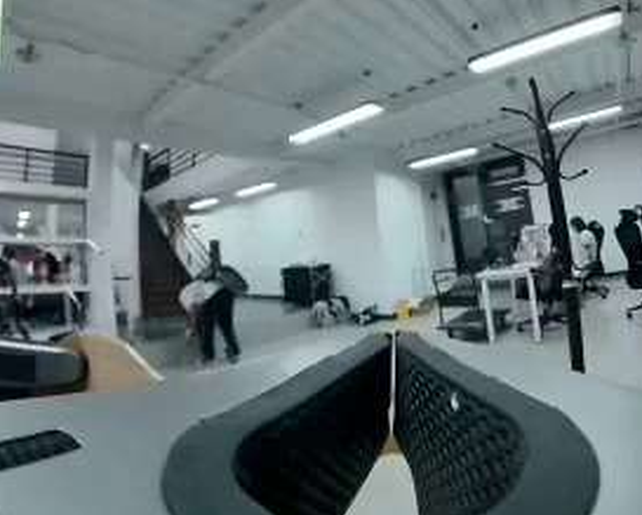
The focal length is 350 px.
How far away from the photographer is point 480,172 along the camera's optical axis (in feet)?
16.313

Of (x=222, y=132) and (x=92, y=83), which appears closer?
(x=92, y=83)

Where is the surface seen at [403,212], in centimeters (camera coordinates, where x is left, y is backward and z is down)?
(-129.8, -550.3, -68.4)

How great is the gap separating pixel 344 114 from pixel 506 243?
8.269ft

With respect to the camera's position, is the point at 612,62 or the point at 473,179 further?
the point at 473,179

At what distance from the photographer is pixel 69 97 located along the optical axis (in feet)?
10.872

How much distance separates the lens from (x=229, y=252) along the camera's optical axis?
6.436 meters

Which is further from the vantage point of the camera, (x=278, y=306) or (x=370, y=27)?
(x=278, y=306)

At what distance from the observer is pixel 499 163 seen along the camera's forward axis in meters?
4.761

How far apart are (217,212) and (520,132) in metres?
5.403

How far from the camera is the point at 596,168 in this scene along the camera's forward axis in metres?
4.567

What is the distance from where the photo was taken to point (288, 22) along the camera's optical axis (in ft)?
6.573

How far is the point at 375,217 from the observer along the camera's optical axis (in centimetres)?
525.9

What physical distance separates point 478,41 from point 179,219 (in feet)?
16.751

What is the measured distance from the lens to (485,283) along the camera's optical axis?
3.521 m

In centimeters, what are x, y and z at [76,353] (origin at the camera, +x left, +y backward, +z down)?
(18.3, -25.5, 7.9)

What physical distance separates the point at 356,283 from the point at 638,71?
5063 mm

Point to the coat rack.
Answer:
(556, 226)
